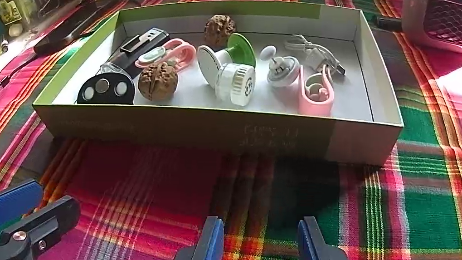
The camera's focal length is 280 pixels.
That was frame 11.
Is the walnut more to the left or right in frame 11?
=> Left
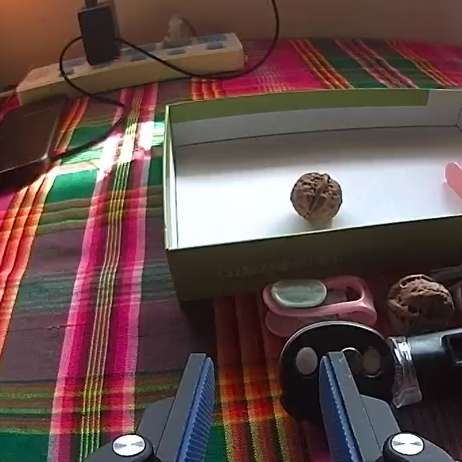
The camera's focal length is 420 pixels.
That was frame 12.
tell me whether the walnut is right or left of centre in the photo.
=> Right
